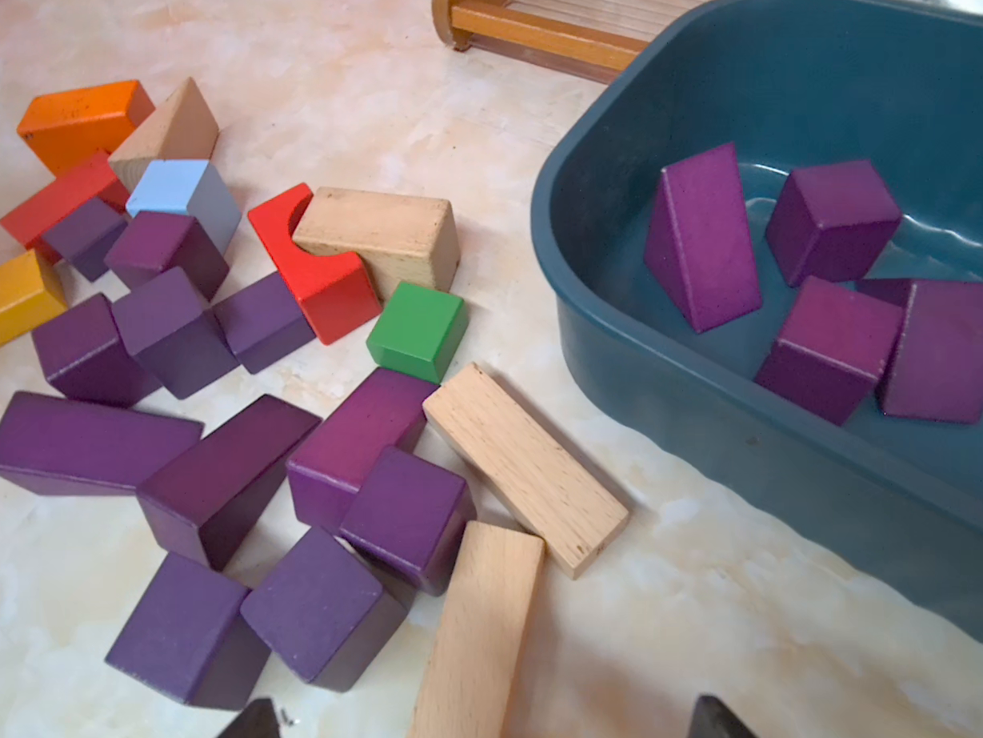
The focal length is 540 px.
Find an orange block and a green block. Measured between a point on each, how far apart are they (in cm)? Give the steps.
Orange block: pixel (71, 126), depth: about 27.3 cm
Green block: pixel (423, 322), depth: about 20.6 cm
Gap in the image plane: about 21.4 cm
Depth gap = 27.3 - 20.6 = 6.7 cm
Distance = sqrt(gap in the image plane^2 + depth gap^2) = sqrt(21.4^2 + 6.7^2) = 22.4 cm
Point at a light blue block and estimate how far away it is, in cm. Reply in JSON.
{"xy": [178, 186], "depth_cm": 23.8}
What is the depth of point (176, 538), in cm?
17.8
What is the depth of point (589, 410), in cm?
19.9
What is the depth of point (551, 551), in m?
0.166
